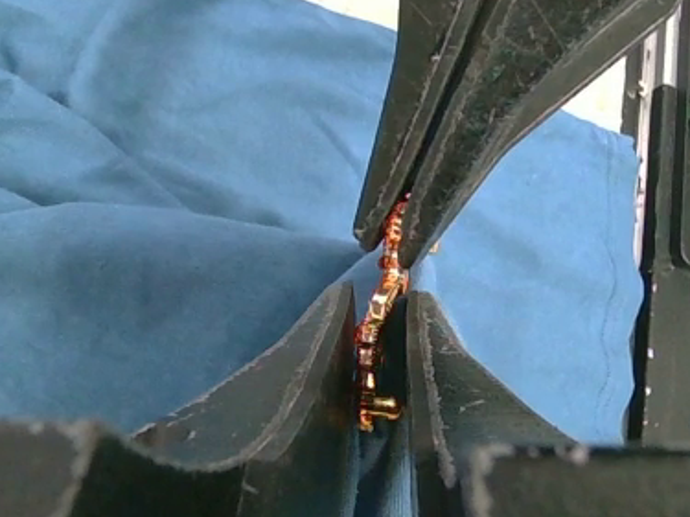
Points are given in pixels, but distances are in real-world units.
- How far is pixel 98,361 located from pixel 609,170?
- 12 inches
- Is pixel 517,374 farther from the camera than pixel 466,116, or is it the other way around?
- pixel 517,374
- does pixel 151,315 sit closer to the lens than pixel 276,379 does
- nope
